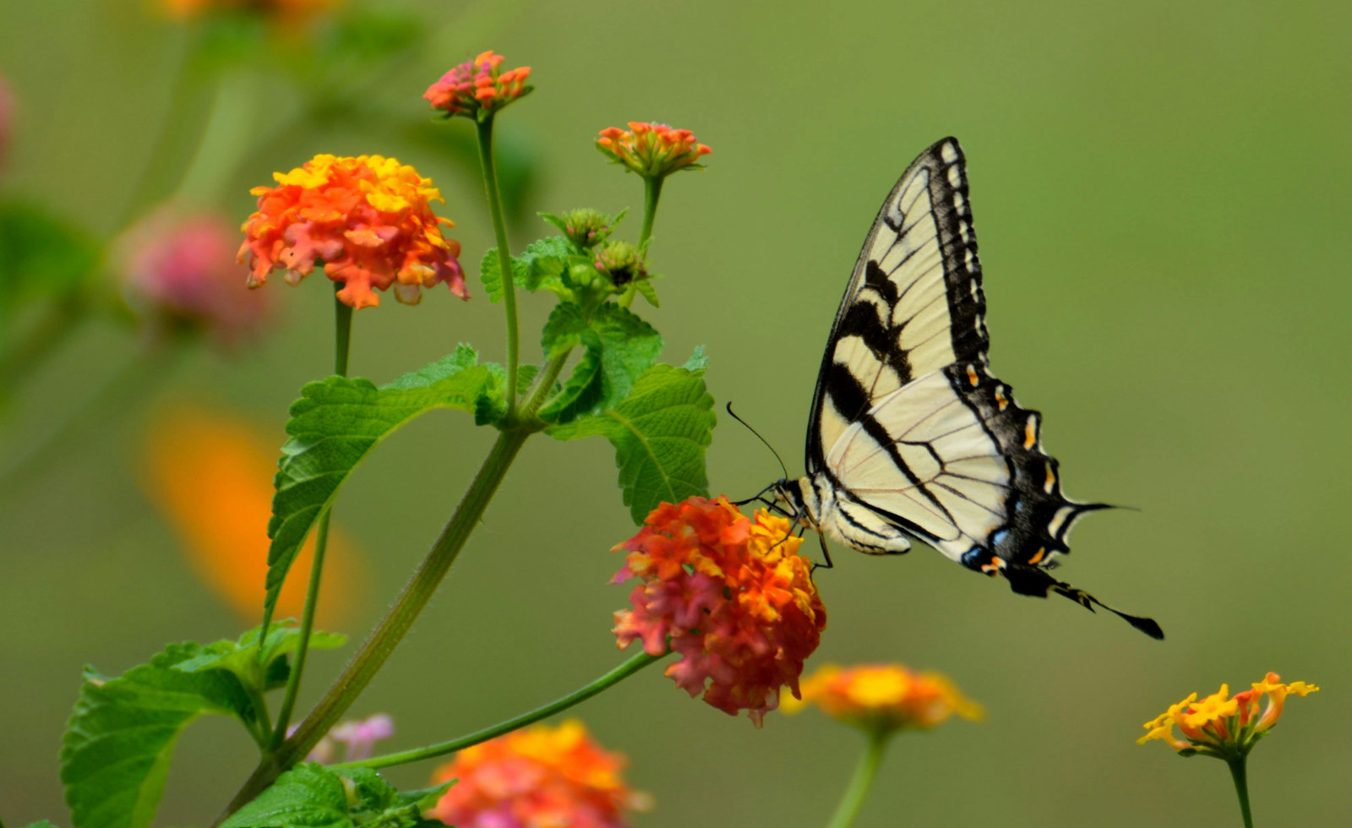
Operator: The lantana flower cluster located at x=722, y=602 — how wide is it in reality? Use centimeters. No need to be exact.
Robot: The span of the lantana flower cluster located at x=722, y=602 from edge to edge is 3cm.
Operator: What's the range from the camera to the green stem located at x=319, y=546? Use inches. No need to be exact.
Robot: The z-distance from the camera to the green stem located at x=319, y=546 is 9in.
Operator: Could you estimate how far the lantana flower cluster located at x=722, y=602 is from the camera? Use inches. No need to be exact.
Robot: The distance between the lens and the lantana flower cluster located at x=722, y=602 is 9in.
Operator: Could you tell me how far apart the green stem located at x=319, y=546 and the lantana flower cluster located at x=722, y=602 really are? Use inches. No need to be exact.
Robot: From the green stem located at x=319, y=546 to the lantana flower cluster located at x=722, y=602 it is 2in.
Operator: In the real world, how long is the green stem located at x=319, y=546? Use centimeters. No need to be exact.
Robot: The actual length of the green stem located at x=319, y=546 is close to 6cm.
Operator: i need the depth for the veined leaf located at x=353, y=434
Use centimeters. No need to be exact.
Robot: From the lens, the veined leaf located at x=353, y=434 is about 22cm away.
